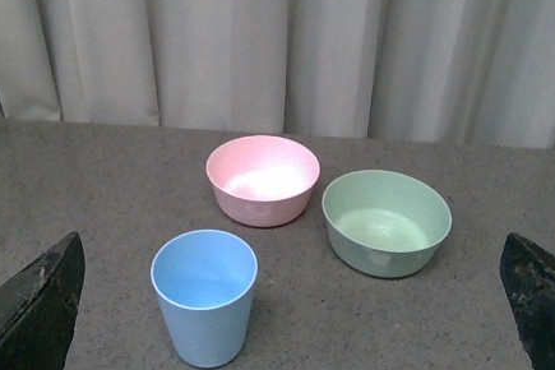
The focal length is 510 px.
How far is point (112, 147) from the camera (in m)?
0.663
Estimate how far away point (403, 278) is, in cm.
46.5
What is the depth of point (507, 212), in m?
0.548
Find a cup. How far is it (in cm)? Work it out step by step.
Position in the image: (204, 269)
Edges: (191, 231), (232, 359)
Size in pixels = √((232 - 191)² + (359 - 231)²) = 134 px
True size ≈ 10.1 cm
Depth = focal length × true size / size in pixels = 510 × 10.1 / 134 = 38.4 cm
